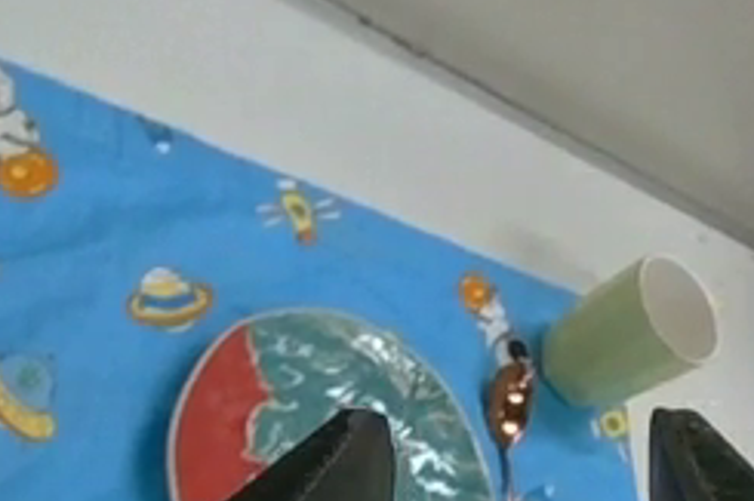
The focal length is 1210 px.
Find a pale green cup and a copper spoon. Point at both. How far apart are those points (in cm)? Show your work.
Pale green cup: pixel (635, 330), depth ≈ 78.8 cm
Copper spoon: pixel (506, 404), depth ≈ 80.3 cm
Difference in the image plane ≈ 9.8 cm
Depth difference = 80.3 - 78.8 = 1.5 cm
Distance = sqrt(difference in the image plane^2 + depth difference^2) = sqrt(9.8^2 + 1.5^2) = 9.9 cm
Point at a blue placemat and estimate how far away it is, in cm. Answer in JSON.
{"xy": [13, 259], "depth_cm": 60.1}
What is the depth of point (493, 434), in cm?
79.0
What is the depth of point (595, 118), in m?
1.027
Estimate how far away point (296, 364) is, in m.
0.685
